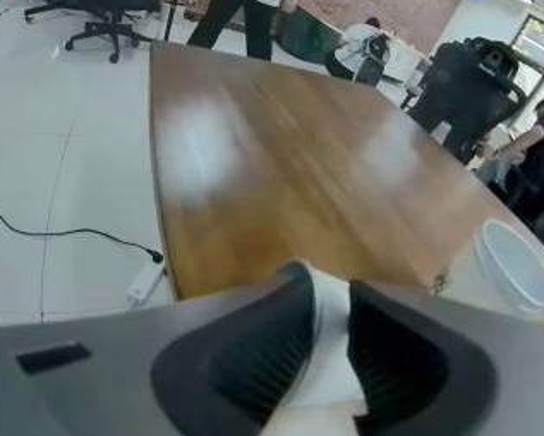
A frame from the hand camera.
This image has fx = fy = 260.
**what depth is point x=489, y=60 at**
around 0.758 meters

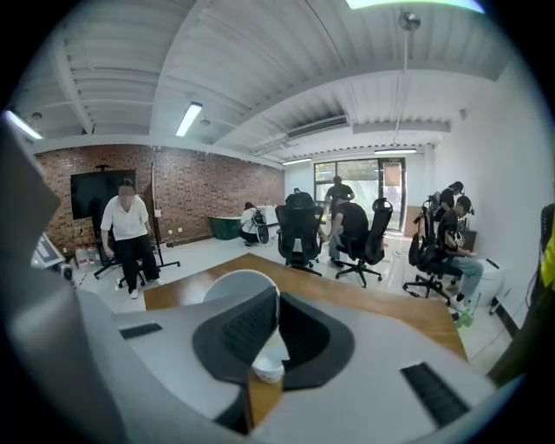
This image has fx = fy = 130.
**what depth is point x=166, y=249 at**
around 2.546 meters

